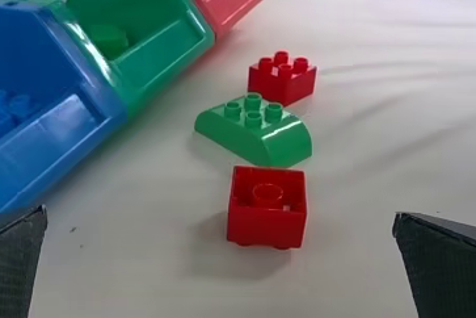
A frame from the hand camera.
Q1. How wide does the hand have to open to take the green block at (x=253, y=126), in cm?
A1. 3.5 centimetres.

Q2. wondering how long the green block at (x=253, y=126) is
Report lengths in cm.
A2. 5.7 centimetres.

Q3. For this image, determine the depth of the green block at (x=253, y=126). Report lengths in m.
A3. 0.271 metres.

